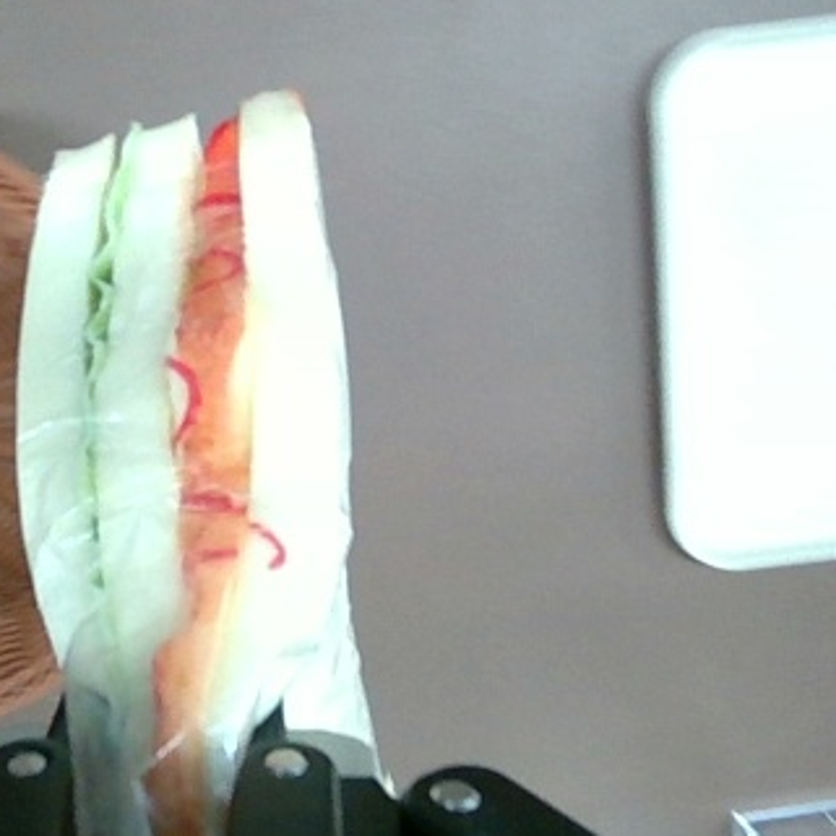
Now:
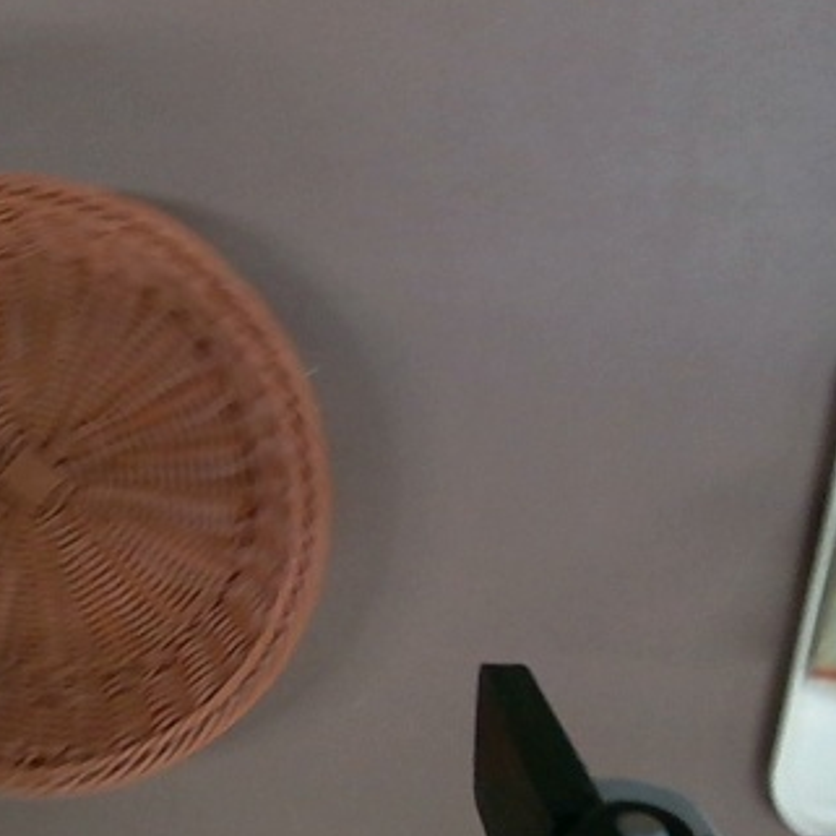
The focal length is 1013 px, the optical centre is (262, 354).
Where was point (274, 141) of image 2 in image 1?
[29, 22]
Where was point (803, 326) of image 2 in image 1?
[596, 75]
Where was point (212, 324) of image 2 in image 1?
[15, 223]
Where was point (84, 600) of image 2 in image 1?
out of view
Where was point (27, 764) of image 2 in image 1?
out of view
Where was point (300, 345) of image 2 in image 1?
hidden
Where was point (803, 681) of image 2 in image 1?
[680, 421]
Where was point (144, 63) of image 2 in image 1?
out of view
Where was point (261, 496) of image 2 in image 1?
hidden
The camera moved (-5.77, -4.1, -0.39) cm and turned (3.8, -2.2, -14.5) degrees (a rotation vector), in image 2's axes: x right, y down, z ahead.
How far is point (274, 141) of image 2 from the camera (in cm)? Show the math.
Match in image 1: (29, 22)
Lens distortion: small
Without the rotation = (29, 22) rotated by (-3.8, 2.2, 14.5) degrees = (153, 55)
Disparity in x = 153 - 274 = -121 px
Pixels from centre = 153 - 262 = -109 px
Depth = (focal length × move right - pixels from centre × move ahead) / disparity = (1013 × (-5.77) - (-109) × (-0.39)) / (-121) = (-5845.01 - 42.51) / (-121) = -5887.52 / (-121) = 48.7 cm
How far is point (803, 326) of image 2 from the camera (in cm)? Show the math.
Match in image 1: (596, 75)
Lens distortion: small
Without the rotation = (596, 75) rotated by (-3.8, 2.2, 14.5) degrees = (686, 239)
Disparity in x = 686 - 803 = -117 px
Pixels from centre = 686 - 262 = 424 px
Depth = (focal length × move right - pixels from centre × move ahead) / disparity = (1013 × (-5.77) - 424 × (-0.39)) / (-117) = (-5845.01 - (-165.36)) / (-117) = -5679.65 / (-117) = 48.5 cm
